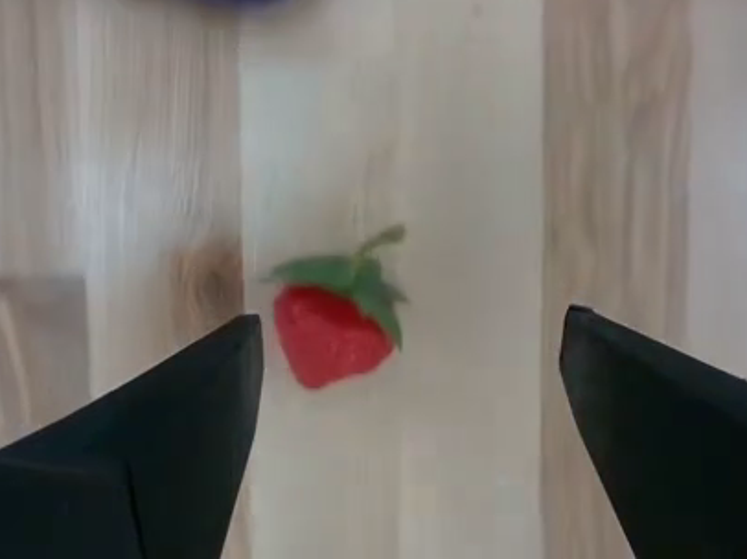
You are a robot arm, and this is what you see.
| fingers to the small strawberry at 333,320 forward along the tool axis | 0.030 meters |
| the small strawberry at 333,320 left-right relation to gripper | left |
